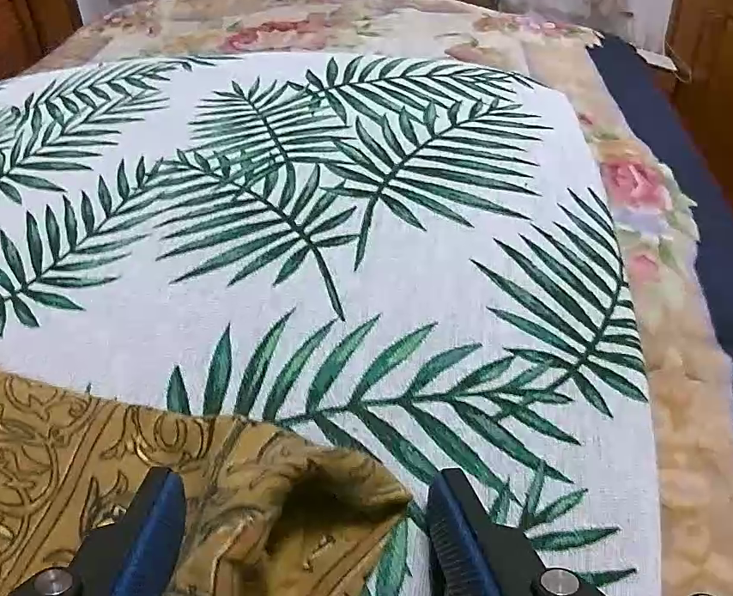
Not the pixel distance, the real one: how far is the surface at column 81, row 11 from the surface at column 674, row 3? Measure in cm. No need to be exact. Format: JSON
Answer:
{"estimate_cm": 225}
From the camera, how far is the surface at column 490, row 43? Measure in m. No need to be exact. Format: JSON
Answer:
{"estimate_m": 1.13}
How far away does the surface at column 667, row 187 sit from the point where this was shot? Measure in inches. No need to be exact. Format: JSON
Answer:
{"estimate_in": 28}
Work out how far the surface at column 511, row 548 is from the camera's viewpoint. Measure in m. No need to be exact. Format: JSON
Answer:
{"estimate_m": 0.08}
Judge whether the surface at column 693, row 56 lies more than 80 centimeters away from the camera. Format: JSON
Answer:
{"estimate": true}
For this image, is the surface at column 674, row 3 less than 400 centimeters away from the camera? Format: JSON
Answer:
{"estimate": true}
